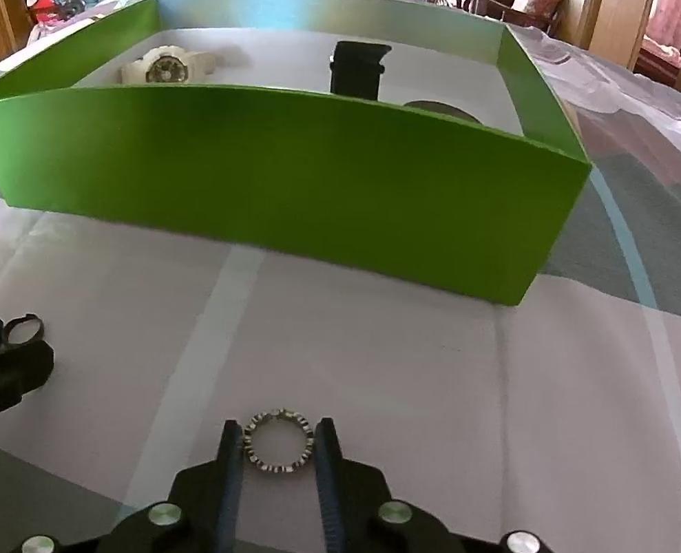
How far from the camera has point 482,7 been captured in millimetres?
802

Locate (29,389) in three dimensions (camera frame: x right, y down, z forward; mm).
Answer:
(-108, 37, 115)

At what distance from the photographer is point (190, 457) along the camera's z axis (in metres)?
0.117

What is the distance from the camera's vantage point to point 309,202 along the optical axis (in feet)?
0.503

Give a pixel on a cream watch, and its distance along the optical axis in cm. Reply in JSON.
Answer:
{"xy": [166, 65], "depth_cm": 25.1}

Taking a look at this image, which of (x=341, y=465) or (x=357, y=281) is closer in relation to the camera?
(x=341, y=465)

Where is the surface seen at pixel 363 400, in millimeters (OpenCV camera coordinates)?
(8, 41, 138)

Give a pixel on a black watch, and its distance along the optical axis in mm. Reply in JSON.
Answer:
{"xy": [357, 67], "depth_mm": 154}

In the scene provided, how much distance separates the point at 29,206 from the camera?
0.187 m

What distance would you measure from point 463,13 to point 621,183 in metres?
0.164

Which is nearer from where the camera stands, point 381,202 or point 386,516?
point 386,516

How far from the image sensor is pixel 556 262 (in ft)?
0.639

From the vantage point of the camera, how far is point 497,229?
0.142m

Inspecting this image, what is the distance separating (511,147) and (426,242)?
5.0cm

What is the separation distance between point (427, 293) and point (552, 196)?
0.066 m

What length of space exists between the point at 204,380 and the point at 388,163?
9.5 centimetres

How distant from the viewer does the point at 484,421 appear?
0.136 m

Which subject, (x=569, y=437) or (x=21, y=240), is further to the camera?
(x=21, y=240)

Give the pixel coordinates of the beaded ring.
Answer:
(278, 445)

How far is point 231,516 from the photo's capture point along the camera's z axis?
0.255 feet
